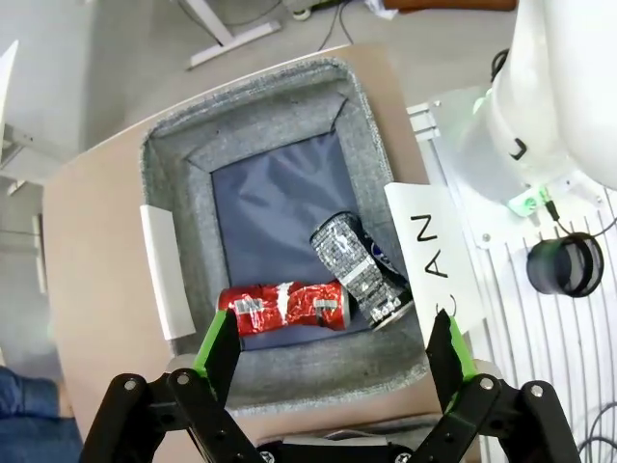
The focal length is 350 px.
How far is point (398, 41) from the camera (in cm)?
131.2
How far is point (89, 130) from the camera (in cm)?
164.4
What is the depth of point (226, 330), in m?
0.129
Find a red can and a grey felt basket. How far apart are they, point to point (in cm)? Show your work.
Red can: at (264, 308), depth ≈ 32.2 cm
Grey felt basket: at (294, 101), depth ≈ 34.5 cm
Offset in the image plane ≈ 20.8 cm
Depth offset = 34.5 − 32.2 = 2.3 cm
Total distance = √(offset in the image plane² + depth offset²) = √(20.8² + 2.3²) = 20.9 cm
